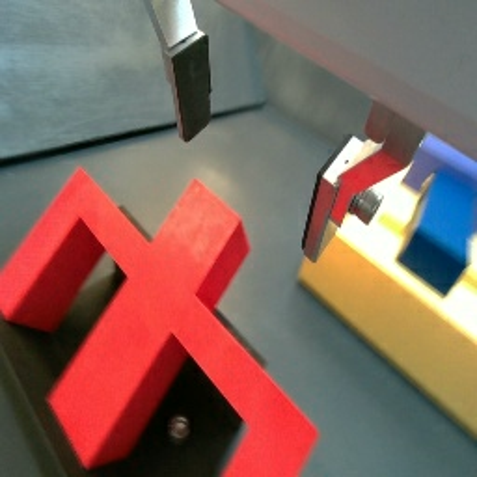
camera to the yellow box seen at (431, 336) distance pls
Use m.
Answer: 0.207
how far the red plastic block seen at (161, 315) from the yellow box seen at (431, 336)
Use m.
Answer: 0.194
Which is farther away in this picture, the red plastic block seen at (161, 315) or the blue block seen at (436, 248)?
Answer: blue block
